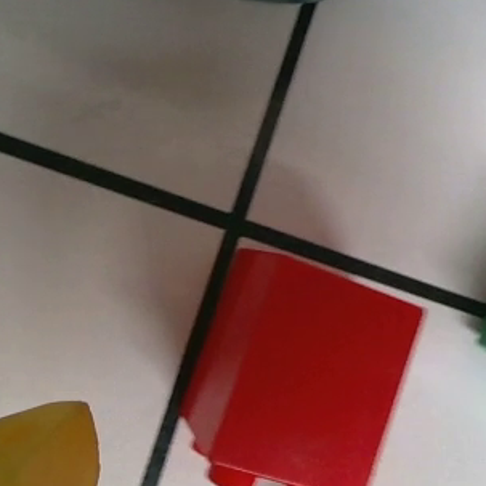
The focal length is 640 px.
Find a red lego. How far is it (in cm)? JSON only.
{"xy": [287, 405], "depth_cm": 11.5}
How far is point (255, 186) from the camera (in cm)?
14.5
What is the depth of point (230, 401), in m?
0.112
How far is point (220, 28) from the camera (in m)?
0.143
